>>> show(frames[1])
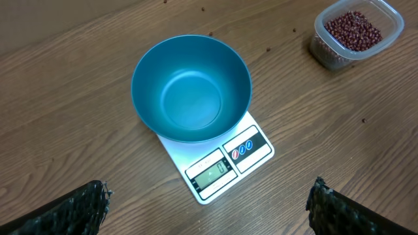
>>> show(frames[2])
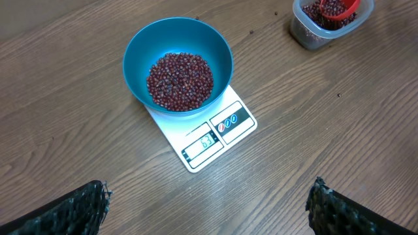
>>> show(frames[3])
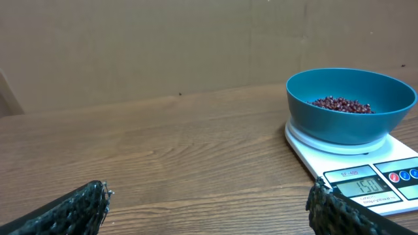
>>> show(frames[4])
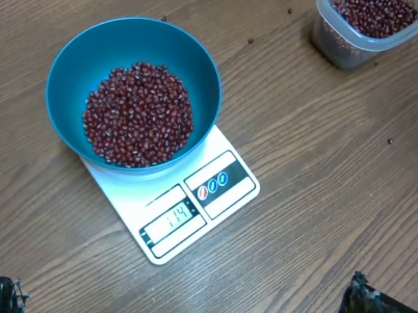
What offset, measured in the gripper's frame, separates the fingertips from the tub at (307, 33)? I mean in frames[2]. Right 197 millimetres, up 40 millimetres, forward 388 millimetres.
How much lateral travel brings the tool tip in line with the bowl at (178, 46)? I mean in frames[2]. Left 59 millimetres.
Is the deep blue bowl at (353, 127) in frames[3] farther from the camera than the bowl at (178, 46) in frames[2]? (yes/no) No.
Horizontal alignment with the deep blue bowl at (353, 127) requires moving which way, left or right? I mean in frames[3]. Right.
